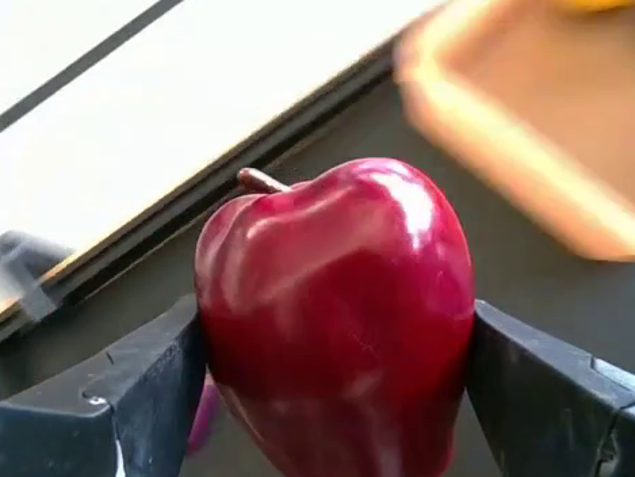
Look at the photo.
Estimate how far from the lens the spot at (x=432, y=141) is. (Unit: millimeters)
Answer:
320 mm
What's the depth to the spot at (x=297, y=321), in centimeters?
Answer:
7.9 cm
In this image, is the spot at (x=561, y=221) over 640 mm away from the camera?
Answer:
nope
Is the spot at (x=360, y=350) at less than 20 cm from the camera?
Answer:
yep
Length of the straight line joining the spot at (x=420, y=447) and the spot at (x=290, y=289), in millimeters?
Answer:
47 mm
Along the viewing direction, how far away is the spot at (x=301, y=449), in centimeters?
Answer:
9.1 cm
